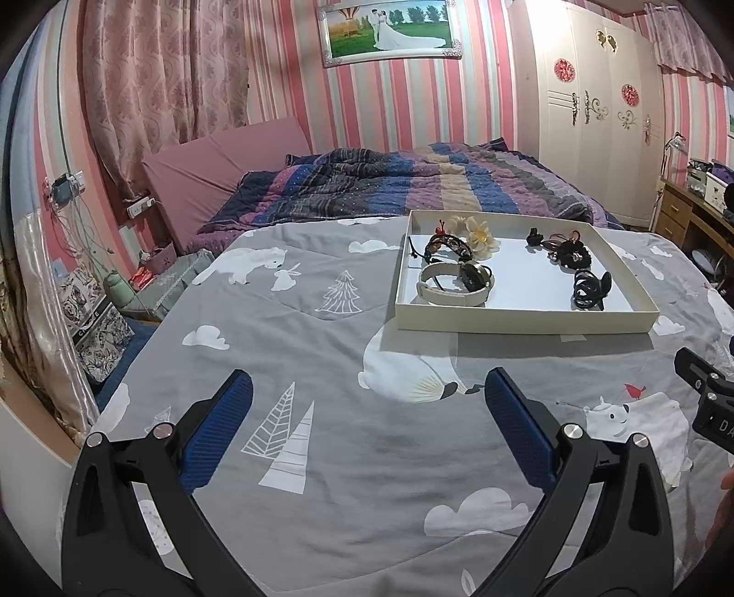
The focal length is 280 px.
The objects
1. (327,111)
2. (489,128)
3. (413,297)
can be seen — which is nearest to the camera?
(413,297)

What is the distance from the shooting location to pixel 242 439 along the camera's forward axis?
196 millimetres

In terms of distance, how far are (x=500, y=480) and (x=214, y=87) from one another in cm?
225.7

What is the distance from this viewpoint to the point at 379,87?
2243mm

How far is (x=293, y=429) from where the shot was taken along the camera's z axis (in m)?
0.205

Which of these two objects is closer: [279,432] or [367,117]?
[279,432]

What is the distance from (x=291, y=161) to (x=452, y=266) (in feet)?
7.662

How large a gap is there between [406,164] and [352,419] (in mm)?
1645

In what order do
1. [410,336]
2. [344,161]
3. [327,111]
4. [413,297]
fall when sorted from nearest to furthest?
[410,336] < [413,297] < [344,161] < [327,111]

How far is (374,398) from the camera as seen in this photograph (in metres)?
0.223

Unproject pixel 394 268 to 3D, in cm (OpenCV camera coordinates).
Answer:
(3.7, -3.2, 37.3)

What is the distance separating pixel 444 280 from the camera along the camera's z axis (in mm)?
341

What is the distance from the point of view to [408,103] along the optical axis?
230.5 cm

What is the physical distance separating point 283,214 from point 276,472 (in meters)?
1.262

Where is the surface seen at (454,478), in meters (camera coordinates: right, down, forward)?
(0.061, 0.129, 0.159)

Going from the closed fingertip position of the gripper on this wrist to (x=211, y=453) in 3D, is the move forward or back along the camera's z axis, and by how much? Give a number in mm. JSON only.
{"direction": "back", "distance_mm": 61}

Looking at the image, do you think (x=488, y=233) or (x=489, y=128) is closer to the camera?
(x=488, y=233)

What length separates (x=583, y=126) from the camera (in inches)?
60.70

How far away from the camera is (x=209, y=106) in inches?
54.08

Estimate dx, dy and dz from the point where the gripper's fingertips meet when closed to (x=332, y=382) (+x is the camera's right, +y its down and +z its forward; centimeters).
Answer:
(-3.0, 4.4, 11.0)

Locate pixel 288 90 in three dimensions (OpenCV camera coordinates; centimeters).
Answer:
(-81.9, -213.9, 235.6)

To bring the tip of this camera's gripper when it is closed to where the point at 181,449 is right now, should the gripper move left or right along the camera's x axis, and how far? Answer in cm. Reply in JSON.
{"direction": "left", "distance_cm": 5.2}

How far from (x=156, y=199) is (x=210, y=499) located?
4.813 ft

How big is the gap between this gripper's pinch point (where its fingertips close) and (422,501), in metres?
0.113

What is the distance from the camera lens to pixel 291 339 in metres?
0.288

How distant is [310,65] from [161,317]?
2.725 metres

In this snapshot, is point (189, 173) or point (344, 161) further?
point (344, 161)
